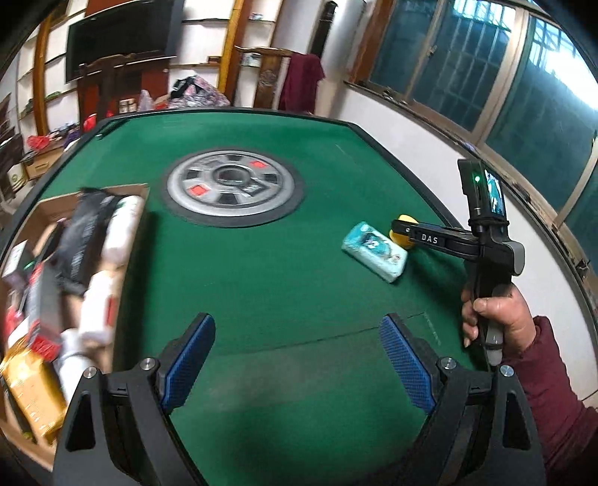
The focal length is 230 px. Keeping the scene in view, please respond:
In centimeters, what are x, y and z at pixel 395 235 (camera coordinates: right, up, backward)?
(13.3, 2.1, -29.5)

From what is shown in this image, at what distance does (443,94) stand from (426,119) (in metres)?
0.314

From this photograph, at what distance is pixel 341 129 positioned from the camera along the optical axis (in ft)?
2.120

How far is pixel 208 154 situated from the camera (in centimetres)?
36.1

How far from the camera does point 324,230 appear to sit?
11.41 inches

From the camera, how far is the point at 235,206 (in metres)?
0.280

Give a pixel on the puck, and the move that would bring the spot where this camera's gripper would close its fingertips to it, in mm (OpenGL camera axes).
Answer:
[401,242], offset (142, 47, -161)

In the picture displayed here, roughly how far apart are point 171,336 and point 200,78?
6.217 feet

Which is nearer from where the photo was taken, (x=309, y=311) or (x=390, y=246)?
(x=309, y=311)

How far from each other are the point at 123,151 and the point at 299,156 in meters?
0.368

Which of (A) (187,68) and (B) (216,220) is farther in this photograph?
(A) (187,68)

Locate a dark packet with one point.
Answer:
(84, 239)

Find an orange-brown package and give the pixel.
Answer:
(32, 393)

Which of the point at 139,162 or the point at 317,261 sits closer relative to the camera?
the point at 317,261

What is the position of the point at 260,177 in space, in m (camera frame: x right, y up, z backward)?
(-0.058, 0.114, -0.340)

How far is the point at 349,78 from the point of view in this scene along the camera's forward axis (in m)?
1.602

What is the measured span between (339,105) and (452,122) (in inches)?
45.97

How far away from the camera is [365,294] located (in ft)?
0.769

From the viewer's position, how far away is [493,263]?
15.6 cm

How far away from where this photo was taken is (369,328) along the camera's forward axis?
0.679 ft
